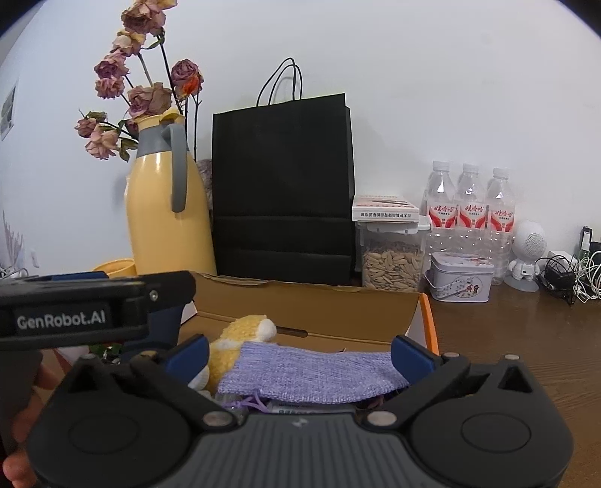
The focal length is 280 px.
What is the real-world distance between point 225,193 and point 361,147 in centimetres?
27.2

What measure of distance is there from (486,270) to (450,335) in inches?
5.89

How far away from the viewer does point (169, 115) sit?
1.058ft

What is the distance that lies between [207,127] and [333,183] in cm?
35.1

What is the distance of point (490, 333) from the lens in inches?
12.22

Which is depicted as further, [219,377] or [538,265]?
[538,265]

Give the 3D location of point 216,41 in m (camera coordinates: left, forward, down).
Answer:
(0.202, 0.472, -0.545)

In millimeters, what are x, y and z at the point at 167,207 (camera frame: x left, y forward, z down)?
(191, 361, -90)

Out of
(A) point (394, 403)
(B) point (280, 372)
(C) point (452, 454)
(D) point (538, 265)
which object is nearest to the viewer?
(C) point (452, 454)

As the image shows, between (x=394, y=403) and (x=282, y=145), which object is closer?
(x=394, y=403)

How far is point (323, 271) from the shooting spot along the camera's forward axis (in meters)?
0.47

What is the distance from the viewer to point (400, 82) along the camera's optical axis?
426mm

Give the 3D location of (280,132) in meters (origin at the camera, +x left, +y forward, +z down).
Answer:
(0.035, 0.425, -0.231)

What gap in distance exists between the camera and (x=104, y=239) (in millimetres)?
760

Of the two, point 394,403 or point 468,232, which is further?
point 468,232

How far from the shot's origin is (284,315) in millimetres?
350

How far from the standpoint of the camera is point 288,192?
45.1cm

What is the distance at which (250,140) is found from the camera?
0.45 metres

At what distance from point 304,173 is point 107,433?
1.433 feet

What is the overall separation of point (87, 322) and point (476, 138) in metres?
0.61

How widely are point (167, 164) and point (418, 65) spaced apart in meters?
0.49

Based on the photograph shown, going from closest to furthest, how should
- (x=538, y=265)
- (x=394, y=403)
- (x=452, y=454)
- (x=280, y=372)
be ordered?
(x=452, y=454) < (x=394, y=403) < (x=280, y=372) < (x=538, y=265)

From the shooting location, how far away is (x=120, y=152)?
1.425 feet
